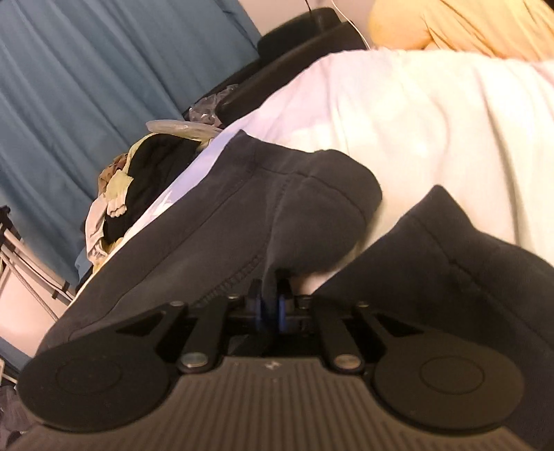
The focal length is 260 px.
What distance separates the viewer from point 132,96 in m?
1.10

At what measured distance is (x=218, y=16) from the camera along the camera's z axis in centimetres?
114.9

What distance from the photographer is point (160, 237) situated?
0.679ft

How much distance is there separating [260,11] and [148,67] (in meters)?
0.72

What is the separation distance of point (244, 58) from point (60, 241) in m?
1.54

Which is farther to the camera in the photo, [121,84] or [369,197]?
[121,84]

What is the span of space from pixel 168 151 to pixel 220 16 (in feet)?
3.29

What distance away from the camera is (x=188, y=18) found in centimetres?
106.9

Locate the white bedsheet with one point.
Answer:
[398,115]

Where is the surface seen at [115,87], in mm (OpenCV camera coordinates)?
(-845, -729, 1026)

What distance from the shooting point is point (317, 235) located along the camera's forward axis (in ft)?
0.42

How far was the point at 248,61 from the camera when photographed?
1377 millimetres

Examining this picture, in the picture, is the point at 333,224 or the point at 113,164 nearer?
the point at 333,224

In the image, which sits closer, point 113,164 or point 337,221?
point 337,221

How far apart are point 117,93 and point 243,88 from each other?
861mm

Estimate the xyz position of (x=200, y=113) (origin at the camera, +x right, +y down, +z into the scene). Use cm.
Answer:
(-37.6, -56.3, 117.9)

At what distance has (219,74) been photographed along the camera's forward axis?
4.309ft

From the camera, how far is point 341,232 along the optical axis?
0.425ft
